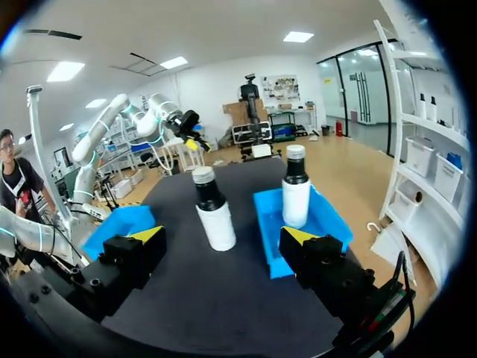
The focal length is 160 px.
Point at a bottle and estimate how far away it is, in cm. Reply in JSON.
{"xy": [212, 205], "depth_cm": 29.6}
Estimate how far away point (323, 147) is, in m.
2.970
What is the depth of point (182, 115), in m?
0.581
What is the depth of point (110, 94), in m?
3.156
